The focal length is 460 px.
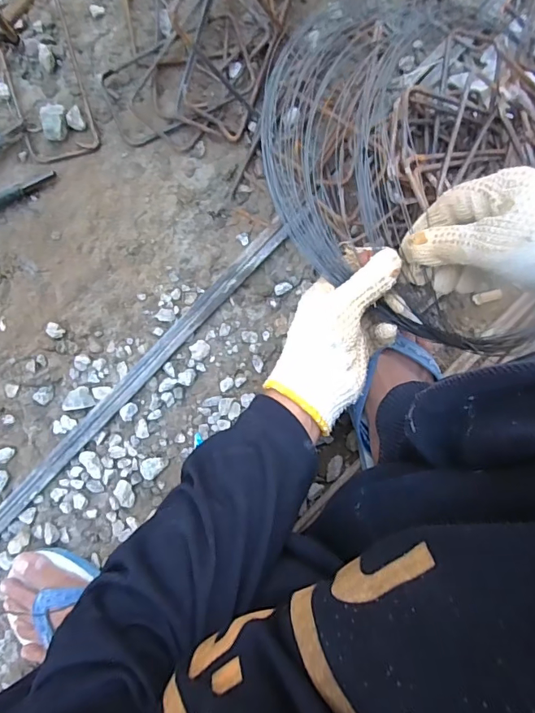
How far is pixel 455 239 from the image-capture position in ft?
1.029

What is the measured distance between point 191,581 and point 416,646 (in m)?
0.161

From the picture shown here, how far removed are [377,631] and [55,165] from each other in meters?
0.490

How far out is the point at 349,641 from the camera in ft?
0.534

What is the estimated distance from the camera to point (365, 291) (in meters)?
0.333

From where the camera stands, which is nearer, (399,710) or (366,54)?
(399,710)

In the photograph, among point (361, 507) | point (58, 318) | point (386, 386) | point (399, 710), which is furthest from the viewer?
point (58, 318)

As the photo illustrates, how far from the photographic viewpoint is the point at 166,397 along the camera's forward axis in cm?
50.6

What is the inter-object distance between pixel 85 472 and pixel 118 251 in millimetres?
248

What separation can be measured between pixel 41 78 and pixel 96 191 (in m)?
0.118

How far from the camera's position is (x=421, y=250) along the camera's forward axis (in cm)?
33.0

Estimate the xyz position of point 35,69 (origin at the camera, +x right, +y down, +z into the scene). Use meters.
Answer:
(-0.233, -0.288, 0.447)

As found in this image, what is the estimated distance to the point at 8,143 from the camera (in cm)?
44.3

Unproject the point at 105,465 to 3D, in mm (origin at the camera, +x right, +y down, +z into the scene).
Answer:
(-182, 122, 510)

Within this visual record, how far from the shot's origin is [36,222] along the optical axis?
468 millimetres

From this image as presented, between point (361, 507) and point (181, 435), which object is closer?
point (361, 507)

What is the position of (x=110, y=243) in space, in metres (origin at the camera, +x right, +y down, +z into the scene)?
(-0.168, -0.121, 0.483)

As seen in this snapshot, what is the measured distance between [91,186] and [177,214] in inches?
3.67

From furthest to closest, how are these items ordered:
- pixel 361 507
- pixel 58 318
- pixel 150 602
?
pixel 58 318
pixel 361 507
pixel 150 602

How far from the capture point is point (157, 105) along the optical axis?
0.450m

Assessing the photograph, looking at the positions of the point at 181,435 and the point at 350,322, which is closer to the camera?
the point at 350,322

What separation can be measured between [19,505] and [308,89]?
21.49 inches

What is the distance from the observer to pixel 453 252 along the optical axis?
12.46 inches
